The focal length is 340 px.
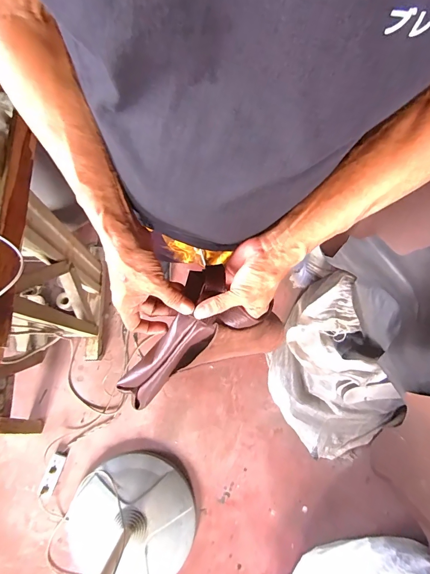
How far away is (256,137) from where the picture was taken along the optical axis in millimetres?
253

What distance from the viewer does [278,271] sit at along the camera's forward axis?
0.372m

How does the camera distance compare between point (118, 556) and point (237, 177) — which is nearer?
point (237, 177)

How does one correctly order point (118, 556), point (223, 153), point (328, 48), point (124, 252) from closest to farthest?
point (328, 48) → point (223, 153) → point (124, 252) → point (118, 556)

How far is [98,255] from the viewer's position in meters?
1.329

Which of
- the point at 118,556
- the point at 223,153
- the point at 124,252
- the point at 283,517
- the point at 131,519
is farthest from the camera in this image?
the point at 283,517

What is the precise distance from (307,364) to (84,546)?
96.2cm

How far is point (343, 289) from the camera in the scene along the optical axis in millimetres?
1007

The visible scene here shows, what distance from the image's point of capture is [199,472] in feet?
3.975

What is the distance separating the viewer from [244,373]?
4.232 feet

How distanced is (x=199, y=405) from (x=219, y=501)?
0.329 m

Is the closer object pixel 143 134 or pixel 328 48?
pixel 328 48

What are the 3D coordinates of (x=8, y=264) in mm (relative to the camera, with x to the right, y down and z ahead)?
(-342, -38, 562)

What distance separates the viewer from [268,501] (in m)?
1.198

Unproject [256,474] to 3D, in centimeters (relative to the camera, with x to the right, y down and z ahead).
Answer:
(14.7, 66.8, 121.0)

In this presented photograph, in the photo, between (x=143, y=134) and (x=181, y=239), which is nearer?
(x=143, y=134)

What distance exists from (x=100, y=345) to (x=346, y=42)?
1.239m

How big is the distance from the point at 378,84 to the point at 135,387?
1.408ft

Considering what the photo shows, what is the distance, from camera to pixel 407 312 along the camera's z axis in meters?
0.845

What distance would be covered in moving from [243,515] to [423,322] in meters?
0.914

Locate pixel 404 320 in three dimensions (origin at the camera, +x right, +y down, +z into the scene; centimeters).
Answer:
(47.3, 8.4, 84.5)

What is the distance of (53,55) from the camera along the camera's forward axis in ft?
1.041

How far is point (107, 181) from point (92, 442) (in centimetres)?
112.4
